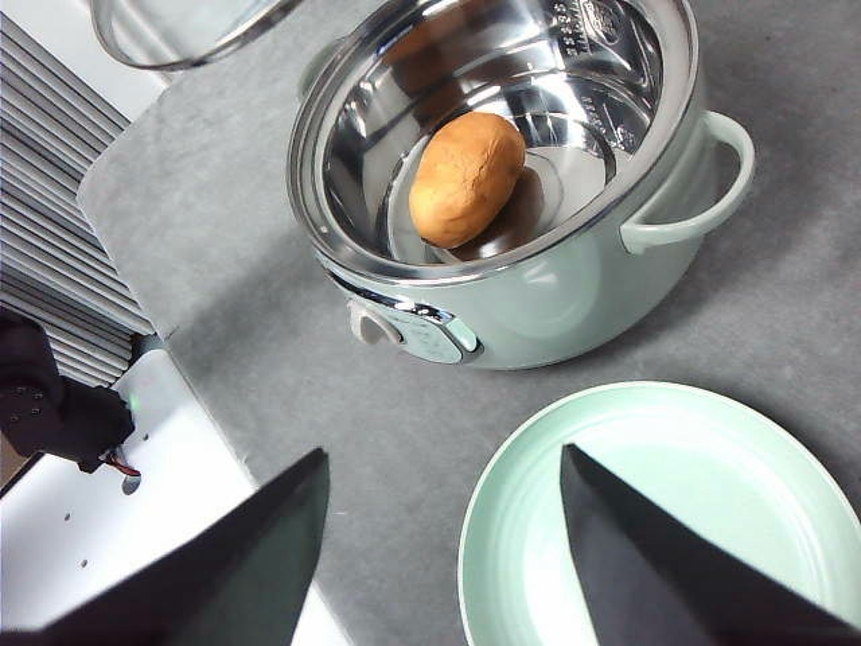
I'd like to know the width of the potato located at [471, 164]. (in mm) The true width of the potato located at [471, 164] is 60 mm.
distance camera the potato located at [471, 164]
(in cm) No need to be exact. The camera is separated from the potato located at [471, 164] by 36 cm.
